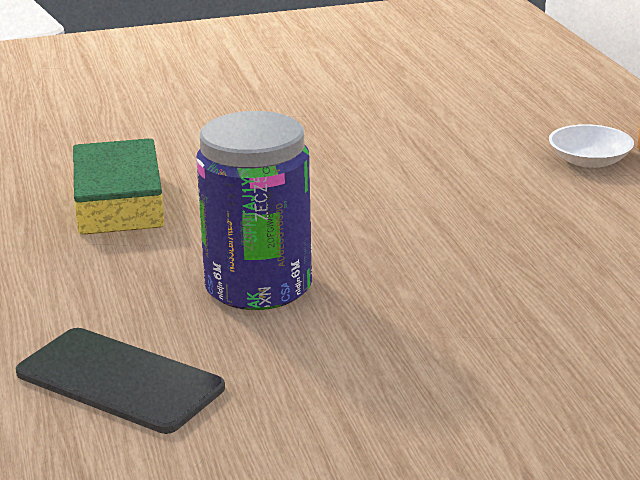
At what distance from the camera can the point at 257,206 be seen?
96.7cm

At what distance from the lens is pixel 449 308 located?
1.012 m

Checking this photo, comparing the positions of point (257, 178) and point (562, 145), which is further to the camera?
point (562, 145)

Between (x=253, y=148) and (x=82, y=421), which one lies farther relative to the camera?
(x=253, y=148)

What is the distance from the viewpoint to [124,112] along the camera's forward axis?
1.379 meters

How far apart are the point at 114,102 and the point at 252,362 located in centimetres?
54.0

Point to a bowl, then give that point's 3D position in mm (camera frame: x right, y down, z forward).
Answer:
(591, 145), at (262, -91, 1270)

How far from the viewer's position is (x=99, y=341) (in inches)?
37.91

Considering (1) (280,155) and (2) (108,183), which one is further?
(2) (108,183)

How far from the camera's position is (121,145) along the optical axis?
1208 mm

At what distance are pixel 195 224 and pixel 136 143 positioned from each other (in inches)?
4.59

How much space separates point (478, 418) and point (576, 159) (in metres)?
0.408

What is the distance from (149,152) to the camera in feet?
3.914

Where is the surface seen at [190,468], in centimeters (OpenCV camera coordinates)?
(-8.3, 14.6, 84.1)

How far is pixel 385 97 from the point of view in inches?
55.28

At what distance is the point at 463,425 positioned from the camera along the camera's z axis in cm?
87.7

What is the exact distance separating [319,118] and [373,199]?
19.9 cm

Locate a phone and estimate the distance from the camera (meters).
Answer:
[121, 379], 0.918 meters

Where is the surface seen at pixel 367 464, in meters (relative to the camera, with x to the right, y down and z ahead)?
(0.030, 0.143, 0.841)
